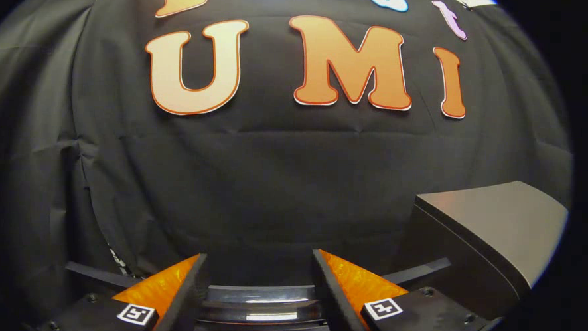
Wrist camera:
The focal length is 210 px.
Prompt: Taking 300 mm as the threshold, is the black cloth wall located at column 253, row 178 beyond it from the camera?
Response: Yes

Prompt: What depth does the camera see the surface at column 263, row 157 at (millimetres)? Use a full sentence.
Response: Looking through the camera, the surface at column 263, row 157 is about 568 mm away.

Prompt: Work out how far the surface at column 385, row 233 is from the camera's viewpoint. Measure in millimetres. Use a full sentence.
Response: Looking through the camera, the surface at column 385, row 233 is about 673 mm away.

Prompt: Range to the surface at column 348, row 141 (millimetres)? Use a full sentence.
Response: The camera depth at the surface at column 348, row 141 is 575 mm.

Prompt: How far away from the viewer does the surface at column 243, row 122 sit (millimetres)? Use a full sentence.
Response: The surface at column 243, row 122 is at a depth of 536 mm.

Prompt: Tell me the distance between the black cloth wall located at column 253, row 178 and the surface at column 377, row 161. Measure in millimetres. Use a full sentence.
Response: Measured point to point, the black cloth wall located at column 253, row 178 and the surface at column 377, row 161 are 367 mm apart.

